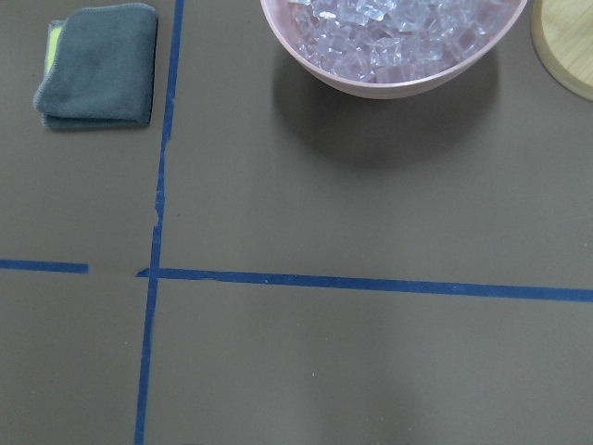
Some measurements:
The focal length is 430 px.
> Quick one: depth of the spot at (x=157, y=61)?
about 17.4 inches
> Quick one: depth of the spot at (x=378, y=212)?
about 15.1 inches
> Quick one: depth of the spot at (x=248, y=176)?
about 16.1 inches
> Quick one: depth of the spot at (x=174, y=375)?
about 15.7 inches
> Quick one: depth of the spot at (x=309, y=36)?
about 13.9 inches
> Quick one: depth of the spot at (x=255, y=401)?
about 15.1 inches
